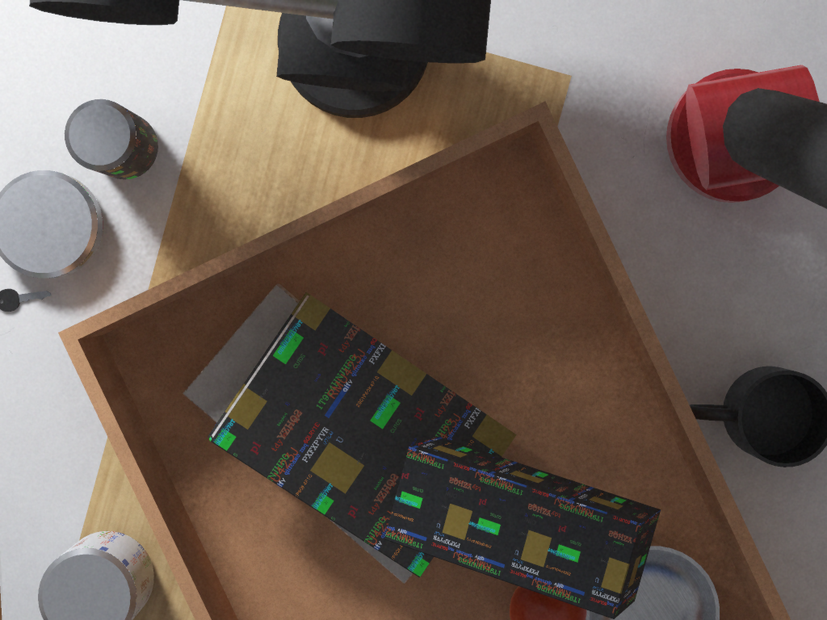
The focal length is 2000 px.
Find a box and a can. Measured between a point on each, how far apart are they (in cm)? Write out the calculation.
Box: at (522, 525), depth ≈ 144.0 cm
Can: at (111, 140), depth ≈ 146.9 cm
Gap in the image plane ≈ 41.1 cm
Depth gap = 146.9 − 144.0 = 2.9 cm
Straight-line distance = √(gap in the image plane² + depth gap²) = √(41.1² + 2.9²) = 41.2 cm
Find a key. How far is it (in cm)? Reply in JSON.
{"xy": [16, 299], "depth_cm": 160.2}
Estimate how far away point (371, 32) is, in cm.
114.7
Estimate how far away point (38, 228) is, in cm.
156.9
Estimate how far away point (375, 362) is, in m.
1.523
